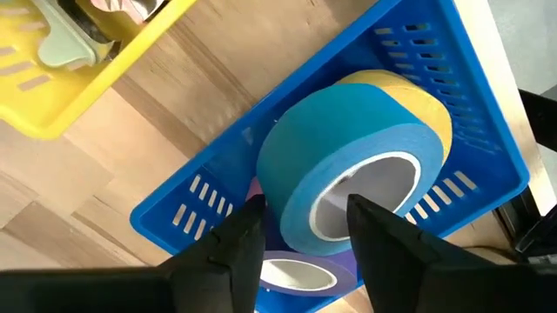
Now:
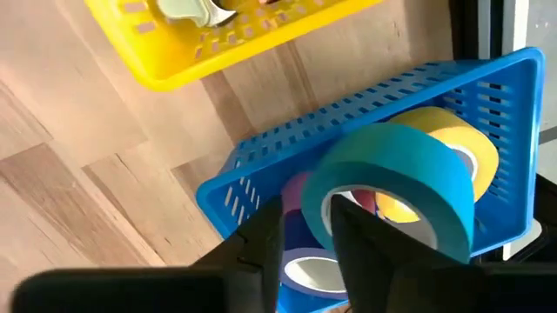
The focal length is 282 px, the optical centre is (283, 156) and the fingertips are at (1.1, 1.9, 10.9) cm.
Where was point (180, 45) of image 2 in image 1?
[79, 86]
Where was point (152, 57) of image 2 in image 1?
[41, 108]
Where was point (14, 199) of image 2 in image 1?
[32, 253]
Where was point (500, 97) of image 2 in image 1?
[423, 38]
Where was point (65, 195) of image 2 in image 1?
[69, 241]
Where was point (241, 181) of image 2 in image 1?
[192, 187]
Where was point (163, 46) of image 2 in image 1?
[59, 93]
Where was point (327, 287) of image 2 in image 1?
[310, 285]
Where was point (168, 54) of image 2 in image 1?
[65, 98]
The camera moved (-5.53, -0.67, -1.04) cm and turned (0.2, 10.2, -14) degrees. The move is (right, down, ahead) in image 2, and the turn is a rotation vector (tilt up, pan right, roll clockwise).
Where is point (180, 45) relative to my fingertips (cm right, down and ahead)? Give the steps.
In image 1: (79, 86)
Lens distortion: small
Without the rotation = (79, 86) rotated by (-0.2, -10.2, 14) degrees = (20, 15)
Parallax in x = 20 - 180 = -160 px
Pixels from centre = 20 - 283 = -263 px
Depth = (focal length × move right - pixels from centre × move ahead) / parallax = (282 × (-5.53) - (-263) × (-1.04)) / (-160) = (-1559.46 - 273.52) / (-160) = -1832.98 / (-160) = 11.5 cm
Right of the camera = (x - centre x) × depth / focal length = (180 - 283) × 11.5 / 282 = -4.2 cm
Down from the camera = (y - centre y) × depth / focal length = (45 - 156) × 11.5 / 282 = -4.5 cm
From the fingertips = (right, down, depth) - fingertips = (-4.2, -4.5, 11.5) - (1.1, 1.9, 10.9) = (-5.3, -6.4, 0.6) cm
Between the fingers? no
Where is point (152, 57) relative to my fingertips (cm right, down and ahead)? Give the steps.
In image 1: (41, 108)
Lens distortion: small
Without the rotation = (41, 108) rotated by (-0.2, -10.2, 14) degrees = (-38, 25)
Parallax in x = -38 - 152 = -190 px
Pixels from centre = -38 - 283 = -321 px
Depth = (focal length × move right - pixels from centre × move ahead) / parallax = (282 × (-5.53) - (-321) × (-1.04)) / (-190) = (-1559.46 - 333.84) / (-190) = -1893.3 / (-190) = 10.0 cm
Right of the camera = (x - centre x) × depth / focal length = (152 - 283) × 10.0 / 282 = -4.6 cm
Down from the camera = (y - centre y) × depth / focal length = (57 - 156) × 10.0 / 282 = -3.5 cm
From the fingertips = (right, down, depth) - fingertips = (-4.6, -3.5, 10.0) - (1.1, 1.9, 10.9) = (-5.7, -5.4, -0.9) cm
Between the fingers? no
